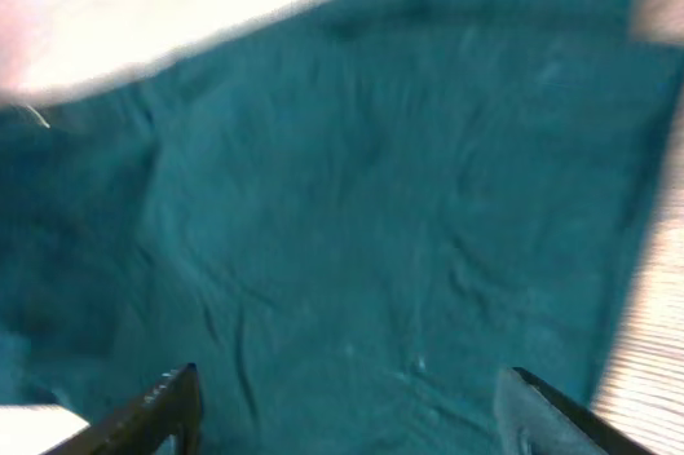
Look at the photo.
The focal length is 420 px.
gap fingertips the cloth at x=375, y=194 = 13.1 cm
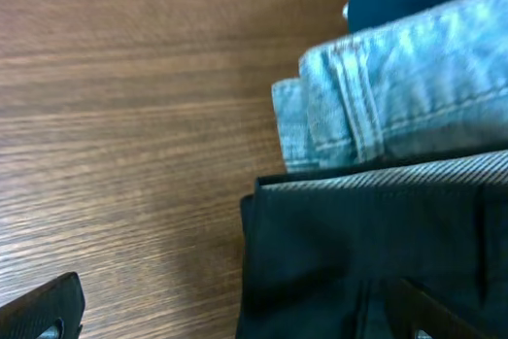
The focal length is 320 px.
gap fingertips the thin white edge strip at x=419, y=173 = 8.2 cm
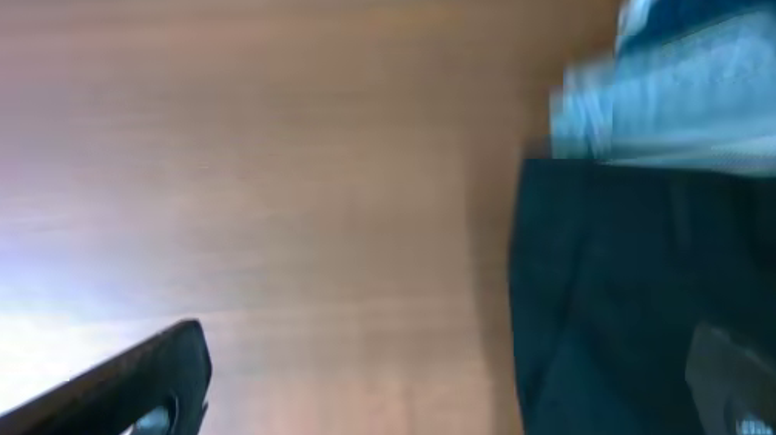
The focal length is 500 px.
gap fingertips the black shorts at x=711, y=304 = 23.8 cm
